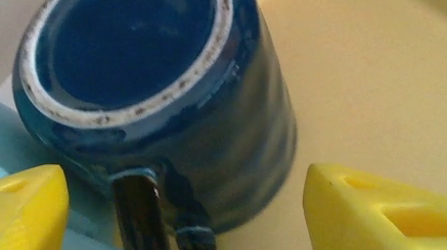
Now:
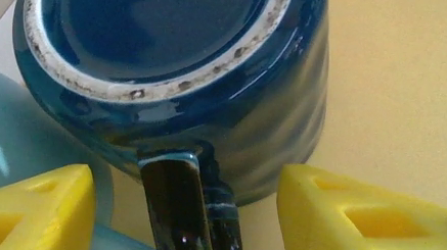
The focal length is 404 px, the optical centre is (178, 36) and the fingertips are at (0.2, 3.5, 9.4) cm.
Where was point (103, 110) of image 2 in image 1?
[78, 135]
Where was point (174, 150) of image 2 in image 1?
[135, 167]
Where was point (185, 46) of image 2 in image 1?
[143, 80]
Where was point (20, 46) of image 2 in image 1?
[17, 87]
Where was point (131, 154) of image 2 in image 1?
[102, 172]
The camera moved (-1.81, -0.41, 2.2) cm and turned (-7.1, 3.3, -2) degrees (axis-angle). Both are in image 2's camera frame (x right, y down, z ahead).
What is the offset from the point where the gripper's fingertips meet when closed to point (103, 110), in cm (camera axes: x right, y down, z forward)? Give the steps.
Match in image 1: (78, 135)
Lens distortion: small
Without the rotation = (78, 135) rotated by (7.1, -3.3, 2) degrees = (53, 80)
Disparity in x = 53 - 103 = -50 px
Pixels from centre = 53 - 178 = -125 px
Depth = (focal length · move right - pixels from centre · move ahead) / disparity = (404 · (-1.81) - (-125) · 2.2) / (-50) = (-731.24 - (-275)) / (-50) = -456.24 / (-50) = 9.1 cm
Right of the camera = (x - centre x) · depth / focal length = (103 - 178) · 9.1 / 404 = -1.7 cm
Down from the camera = (y - centre y) · depth / focal length = (110 - 36) · 9.1 / 404 = 1.7 cm
Offset = (right, down, depth) - fingertips = (-1.7, 1.7, 9.1) - (0.2, 3.5, 9.4) = (-1.9, -1.8, -0.3) cm
Would closing now pinch that exact spot? maybe
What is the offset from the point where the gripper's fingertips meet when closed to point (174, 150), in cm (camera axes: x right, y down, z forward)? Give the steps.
Match in image 1: (135, 167)
Lens distortion: small
Without the rotation = (135, 167) rotated by (7.1, -3.3, 2) degrees = (109, 112)
Disparity in x = 109 - 174 = -65 px
Pixels from centre = 109 - 178 = -69 px
Depth = (focal length · move right - pixels from centre · move ahead) / disparity = (404 · (-1.81) - (-69) · 2.2) / (-65) = (-731.24 - (-151.8)) / (-65) = -579.44 / (-65) = 8.9 cm
Right of the camera = (x - centre x) · depth / focal length = (174 - 178) · 8.9 / 404 = -0.1 cm
Down from the camera = (y - centre y) · depth / focal length = (150 - 36) · 8.9 / 404 = 2.5 cm
Offset = (right, down, depth) - fingertips = (-0.1, 2.5, 8.9) - (0.2, 3.5, 9.4) = (-0.3, -1.0, -0.5) cm
Would closing now pinch that exact spot? maybe
